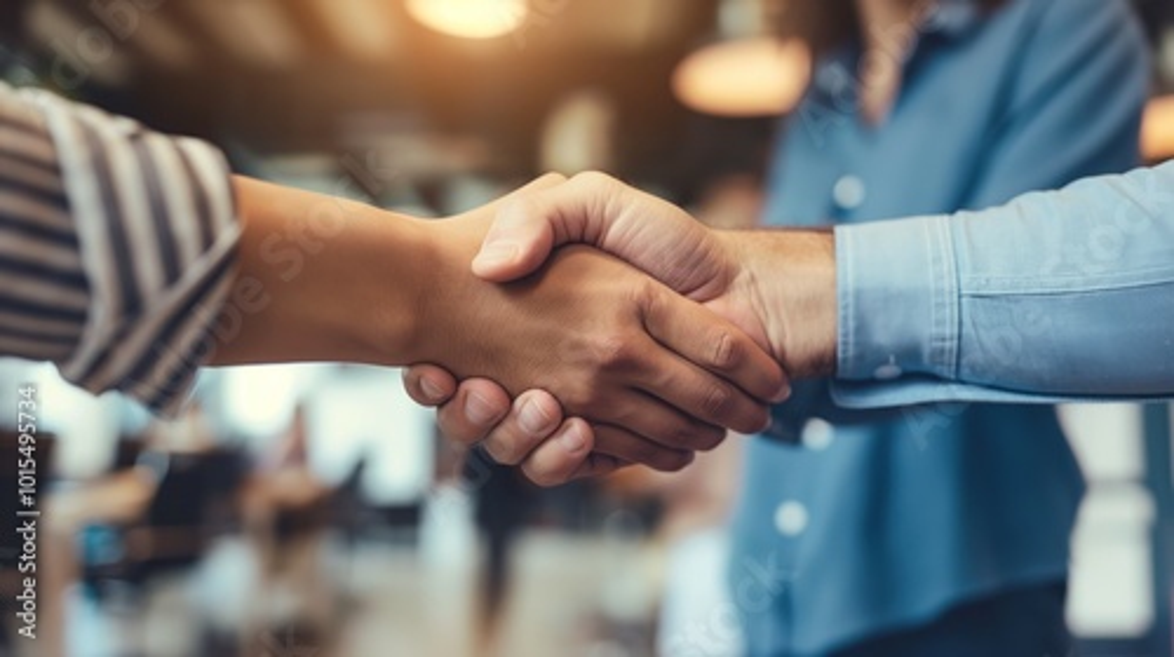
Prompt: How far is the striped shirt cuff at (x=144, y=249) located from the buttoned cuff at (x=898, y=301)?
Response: Approximately 37 cm.

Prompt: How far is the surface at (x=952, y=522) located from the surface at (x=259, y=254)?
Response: Approximately 45 cm.

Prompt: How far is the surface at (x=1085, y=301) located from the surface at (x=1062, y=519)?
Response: Approximately 21 cm.

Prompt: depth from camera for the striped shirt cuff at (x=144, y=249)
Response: Approximately 81 cm.

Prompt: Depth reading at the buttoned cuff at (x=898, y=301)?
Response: Approximately 92 cm.

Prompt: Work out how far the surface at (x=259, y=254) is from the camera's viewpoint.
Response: Approximately 88 cm.

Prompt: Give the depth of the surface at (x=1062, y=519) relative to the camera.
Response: Approximately 105 cm.

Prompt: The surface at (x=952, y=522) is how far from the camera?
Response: Approximately 107 cm.

